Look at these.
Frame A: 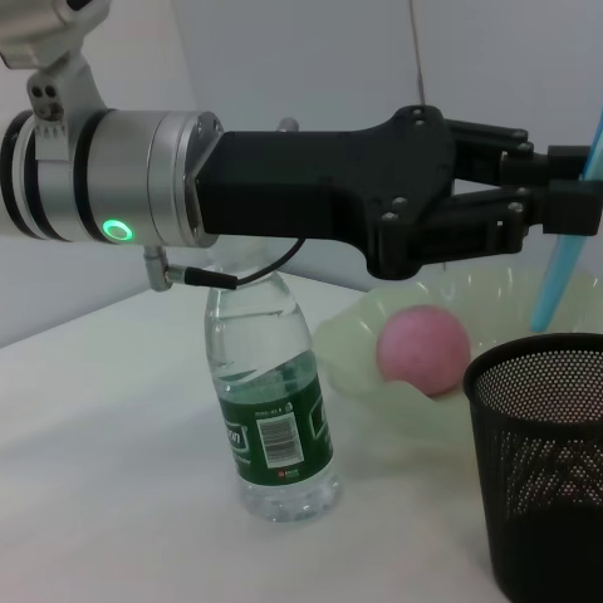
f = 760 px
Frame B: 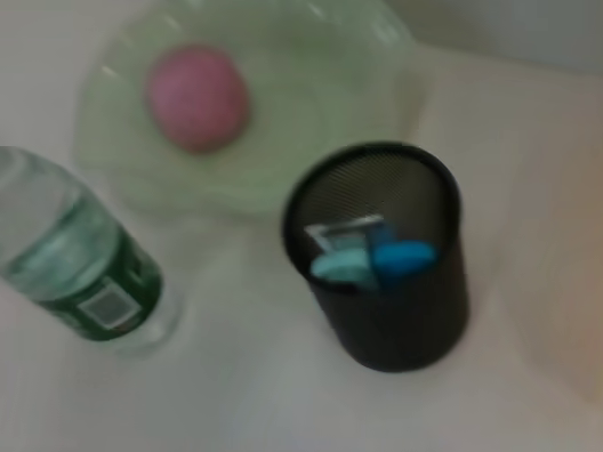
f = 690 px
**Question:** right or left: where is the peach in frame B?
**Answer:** Left

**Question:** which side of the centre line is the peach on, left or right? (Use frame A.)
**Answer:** Right

